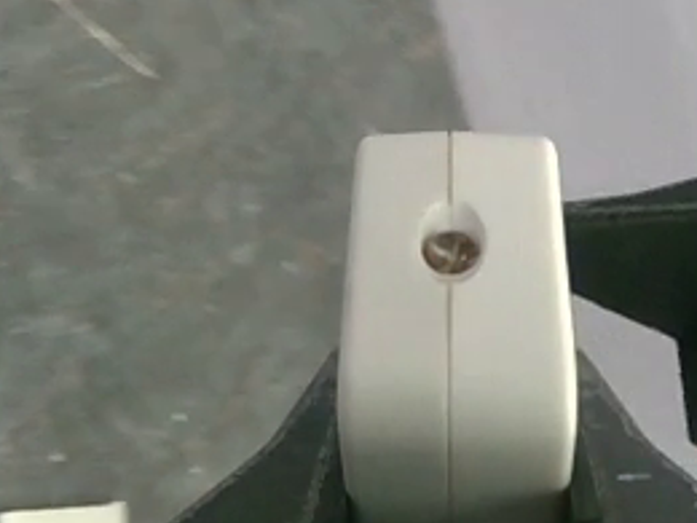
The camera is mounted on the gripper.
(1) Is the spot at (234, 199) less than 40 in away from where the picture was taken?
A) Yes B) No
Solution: A)
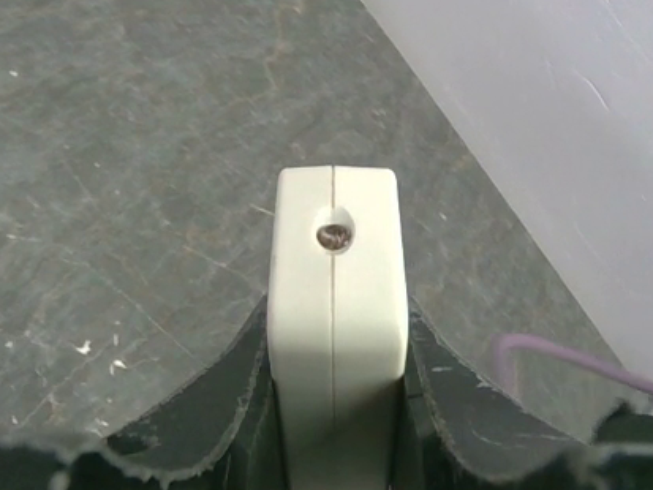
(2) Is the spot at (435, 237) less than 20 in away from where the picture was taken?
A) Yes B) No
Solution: B)
